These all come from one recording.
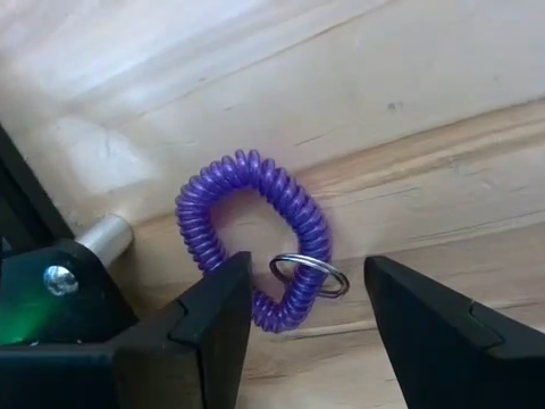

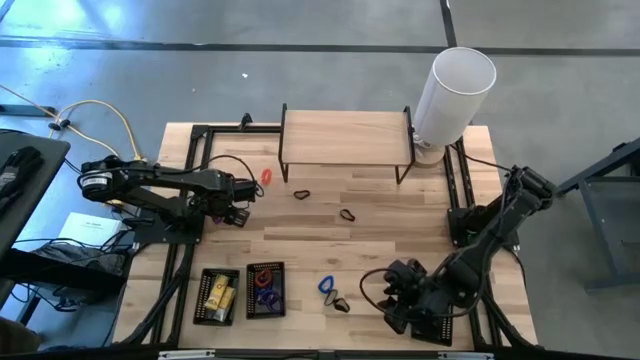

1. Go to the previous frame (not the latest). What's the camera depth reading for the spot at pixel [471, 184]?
82 mm.
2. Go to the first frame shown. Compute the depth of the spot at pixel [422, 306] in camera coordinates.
74 mm.
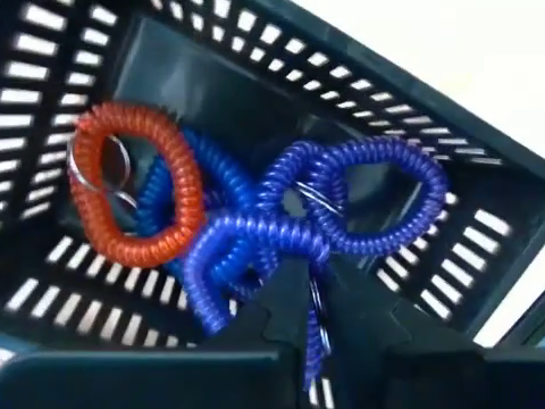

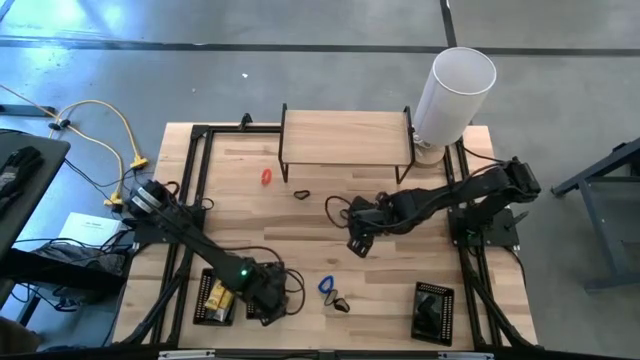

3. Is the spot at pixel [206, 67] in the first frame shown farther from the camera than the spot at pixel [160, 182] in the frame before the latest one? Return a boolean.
False
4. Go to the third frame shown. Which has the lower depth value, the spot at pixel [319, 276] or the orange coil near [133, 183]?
The spot at pixel [319, 276].
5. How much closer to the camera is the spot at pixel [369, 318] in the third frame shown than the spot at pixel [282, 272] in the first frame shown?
39 mm.
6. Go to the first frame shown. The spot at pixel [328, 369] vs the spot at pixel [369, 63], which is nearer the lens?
The spot at pixel [369, 63].
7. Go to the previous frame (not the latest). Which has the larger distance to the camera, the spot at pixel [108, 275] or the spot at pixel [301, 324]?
The spot at pixel [108, 275].
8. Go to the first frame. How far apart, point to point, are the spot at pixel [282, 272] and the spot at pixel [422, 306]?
42 mm.
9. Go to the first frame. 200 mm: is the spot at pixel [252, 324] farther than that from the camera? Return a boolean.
False
